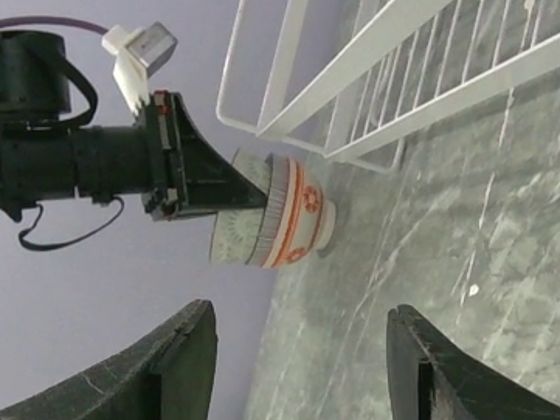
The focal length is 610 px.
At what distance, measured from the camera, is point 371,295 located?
0.45 metres

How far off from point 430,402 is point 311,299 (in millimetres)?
526

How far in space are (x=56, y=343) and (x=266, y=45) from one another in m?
0.48

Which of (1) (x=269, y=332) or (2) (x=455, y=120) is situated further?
(1) (x=269, y=332)

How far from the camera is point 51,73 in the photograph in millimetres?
476

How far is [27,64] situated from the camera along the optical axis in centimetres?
46.7

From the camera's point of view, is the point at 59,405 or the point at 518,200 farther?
the point at 518,200

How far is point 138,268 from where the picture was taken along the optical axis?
81.2cm

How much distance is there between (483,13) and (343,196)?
0.24 m

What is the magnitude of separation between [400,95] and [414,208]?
117 mm

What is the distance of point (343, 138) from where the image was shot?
45.6 centimetres

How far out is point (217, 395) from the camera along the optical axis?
827 millimetres

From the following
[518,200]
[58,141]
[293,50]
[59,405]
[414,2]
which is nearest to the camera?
[59,405]

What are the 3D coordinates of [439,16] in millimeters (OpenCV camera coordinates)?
(119, -144, 453)

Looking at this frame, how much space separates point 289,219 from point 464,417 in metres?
0.48

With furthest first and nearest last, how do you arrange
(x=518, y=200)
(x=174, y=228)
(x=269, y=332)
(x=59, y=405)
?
1. (x=174, y=228)
2. (x=269, y=332)
3. (x=518, y=200)
4. (x=59, y=405)

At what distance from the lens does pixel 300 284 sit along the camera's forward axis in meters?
0.67

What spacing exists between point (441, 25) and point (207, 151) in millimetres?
212

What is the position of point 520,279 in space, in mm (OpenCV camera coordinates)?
(109, 32, 269)

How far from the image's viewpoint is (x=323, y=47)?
85.9 centimetres

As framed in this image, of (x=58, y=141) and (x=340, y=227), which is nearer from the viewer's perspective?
(x=58, y=141)

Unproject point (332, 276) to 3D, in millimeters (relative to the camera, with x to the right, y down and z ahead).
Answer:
(49, 61, 557)

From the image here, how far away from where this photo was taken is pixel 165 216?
1.700 ft
